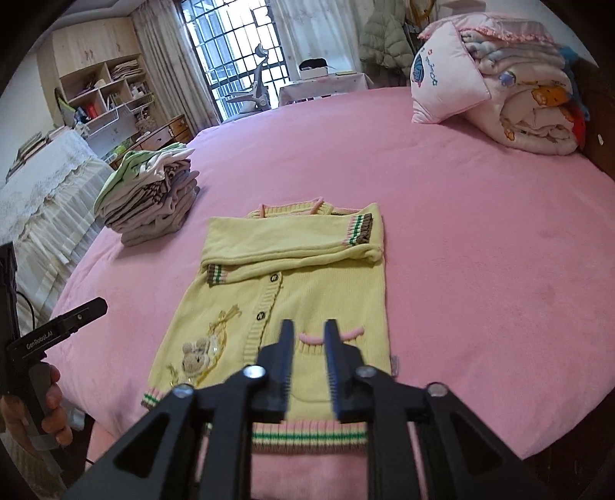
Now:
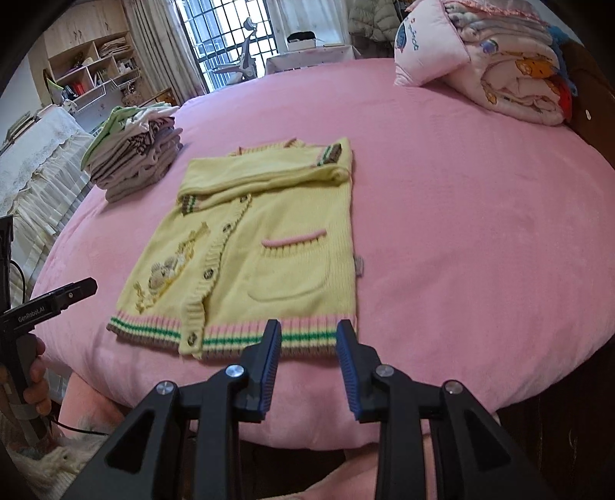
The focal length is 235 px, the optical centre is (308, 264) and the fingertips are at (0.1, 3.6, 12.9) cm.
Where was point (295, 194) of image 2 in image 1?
[328, 276]
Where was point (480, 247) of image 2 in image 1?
[504, 334]
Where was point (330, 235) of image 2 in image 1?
[367, 335]
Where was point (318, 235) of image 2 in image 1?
[356, 334]
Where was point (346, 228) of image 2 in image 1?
[383, 326]
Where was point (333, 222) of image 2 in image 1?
[370, 318]
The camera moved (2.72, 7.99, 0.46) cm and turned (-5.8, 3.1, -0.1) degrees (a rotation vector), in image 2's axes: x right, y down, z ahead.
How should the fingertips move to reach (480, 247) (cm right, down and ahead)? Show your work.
Same point in image 1: (504, 334)
Lens distortion: too large to triangulate
Depth by eye ≈ 21.0 cm
Right of the camera ≈ 19.1 cm
Down from the camera ≈ -1.8 cm
From the fingertips = (right, down, depth) − fingertips = (19.1, -1.8, 21.0) − (0.1, 3.6, 12.9) = (19.0, -5.4, 8.1) cm
If I closed now, would that point be between the fingertips? no
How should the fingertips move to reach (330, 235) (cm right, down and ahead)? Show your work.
Same point in image 1: (367, 335)
Lens distortion: small
Corrected for the turn = (367, 335) rotated by (5.8, -3.1, 0.1) degrees = (352, 309)
Disparity in y = 309 − 235 = 74 px
Pixels from centre = 309 − 264 = 45 px
Depth = (focal length × move down − pixels from centre × move ahead) / disparity = (235 × 7.99 − 45 × 0.46) / 74 = (1877.65 − 20.7) / 74 = 1856.95 / 74 = 25.1 cm
Right of the camera = (x − centre x) × depth / focal length = (330 − 308) × 25.1 / 235 = 2.3 cm
Down from the camera = (y − centre y) × depth / focal length = (235 − 264) × 25.1 / 235 = -3.1 cm
From the fingertips = (right, down, depth) − fingertips = (2.3, -3.1, 25.1) − (0.1, 3.6, 12.9) = (2.2, -6.7, 12.2) cm
If I closed now, would that point be between the fingertips? no
